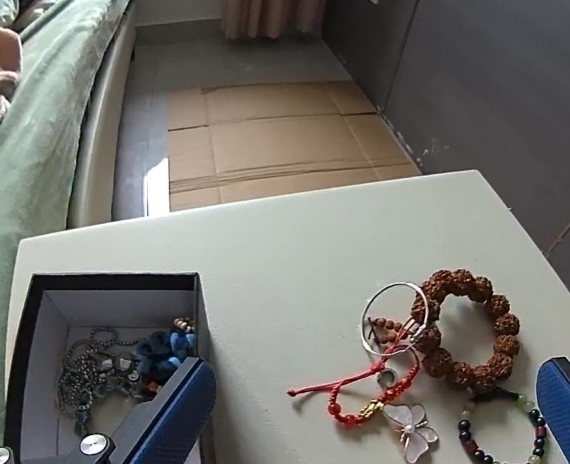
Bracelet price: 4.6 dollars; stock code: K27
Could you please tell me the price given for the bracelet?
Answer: 4.6 dollars
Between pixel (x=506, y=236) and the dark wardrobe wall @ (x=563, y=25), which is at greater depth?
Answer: The dark wardrobe wall @ (x=563, y=25)
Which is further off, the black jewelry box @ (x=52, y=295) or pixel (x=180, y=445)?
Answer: The black jewelry box @ (x=52, y=295)
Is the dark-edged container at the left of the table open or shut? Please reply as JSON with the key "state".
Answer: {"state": "open"}
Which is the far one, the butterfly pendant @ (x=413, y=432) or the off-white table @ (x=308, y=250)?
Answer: The off-white table
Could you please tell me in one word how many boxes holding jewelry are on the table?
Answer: One
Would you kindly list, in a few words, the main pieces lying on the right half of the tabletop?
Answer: Brown beaded bracelet, silver-coloured ring-shaped bangle, red cord bracelet, pale petal-shaped charm, dark multicoloured beaded bracelet
